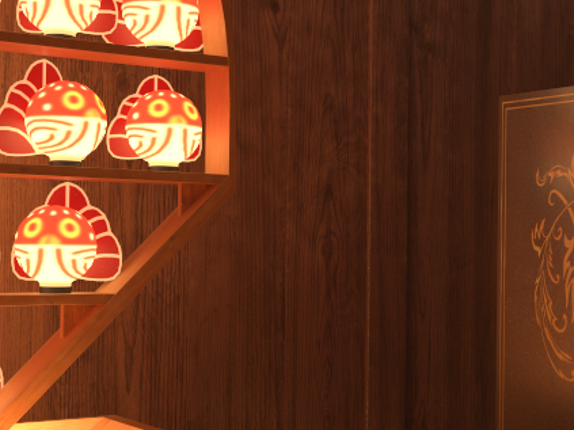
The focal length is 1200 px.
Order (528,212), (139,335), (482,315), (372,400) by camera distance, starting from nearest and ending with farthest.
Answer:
(528,212), (139,335), (372,400), (482,315)

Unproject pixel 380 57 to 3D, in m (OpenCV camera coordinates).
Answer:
(0.25, -0.42, 3.18)

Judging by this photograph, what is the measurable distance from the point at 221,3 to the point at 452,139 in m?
1.21

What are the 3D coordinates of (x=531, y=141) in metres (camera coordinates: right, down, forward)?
(0.46, -0.14, 2.22)

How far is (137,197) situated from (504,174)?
0.95 metres

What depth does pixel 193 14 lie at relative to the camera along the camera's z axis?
224 centimetres

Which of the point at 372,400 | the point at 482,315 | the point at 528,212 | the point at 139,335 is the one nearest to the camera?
the point at 528,212

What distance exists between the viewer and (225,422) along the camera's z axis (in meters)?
2.95

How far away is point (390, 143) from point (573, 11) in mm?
802

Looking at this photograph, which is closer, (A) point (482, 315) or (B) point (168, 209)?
(B) point (168, 209)

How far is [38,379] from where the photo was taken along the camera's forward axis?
2.08m

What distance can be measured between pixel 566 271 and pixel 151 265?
749 millimetres

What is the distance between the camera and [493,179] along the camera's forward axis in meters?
3.39

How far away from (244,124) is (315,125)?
0.20 m

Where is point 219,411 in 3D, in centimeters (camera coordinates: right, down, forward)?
(-16, 48, 294)

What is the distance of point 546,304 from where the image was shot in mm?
2176

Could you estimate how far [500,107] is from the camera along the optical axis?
2292 mm

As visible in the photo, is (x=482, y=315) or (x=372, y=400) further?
(x=482, y=315)

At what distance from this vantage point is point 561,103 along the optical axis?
216 centimetres

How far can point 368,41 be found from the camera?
3.18 metres

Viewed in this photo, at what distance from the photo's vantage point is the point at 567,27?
11.6 feet

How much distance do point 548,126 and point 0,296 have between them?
1011mm
